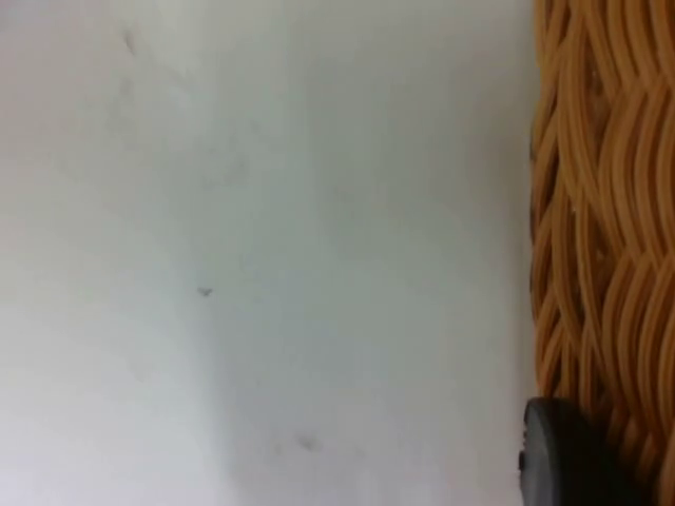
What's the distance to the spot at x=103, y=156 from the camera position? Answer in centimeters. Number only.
18.6

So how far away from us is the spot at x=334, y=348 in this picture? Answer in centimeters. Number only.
20.2

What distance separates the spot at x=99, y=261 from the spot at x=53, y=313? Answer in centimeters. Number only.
2.0

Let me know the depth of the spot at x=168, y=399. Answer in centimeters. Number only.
19.9

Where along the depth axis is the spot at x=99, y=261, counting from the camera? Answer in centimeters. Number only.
18.9

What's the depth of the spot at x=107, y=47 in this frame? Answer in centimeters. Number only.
18.1

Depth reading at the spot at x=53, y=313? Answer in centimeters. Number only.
18.9

